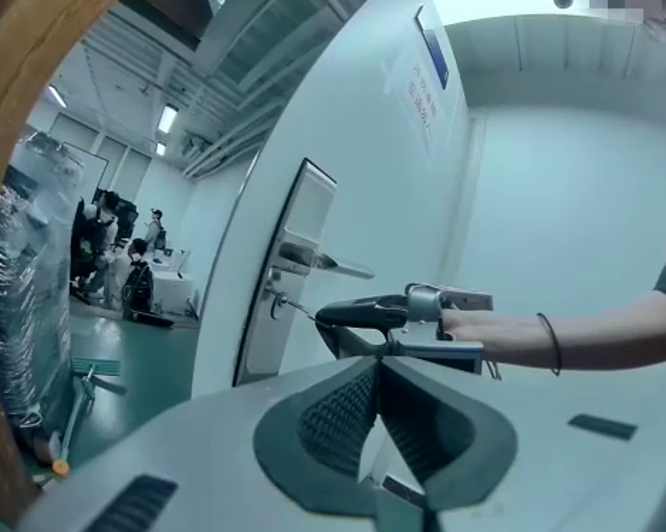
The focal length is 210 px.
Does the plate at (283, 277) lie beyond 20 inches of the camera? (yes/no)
No.

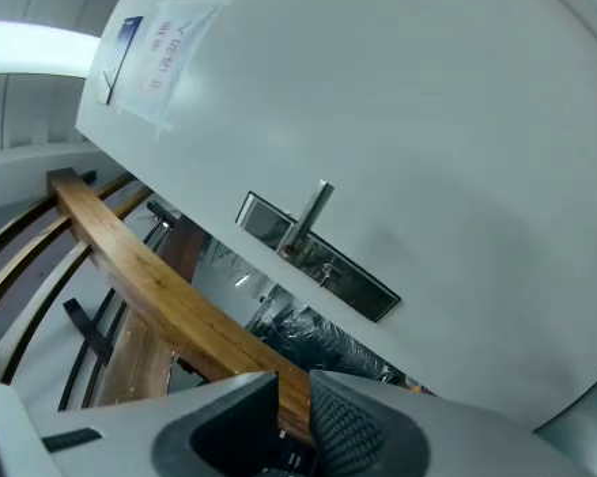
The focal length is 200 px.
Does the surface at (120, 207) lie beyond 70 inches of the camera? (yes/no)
No.

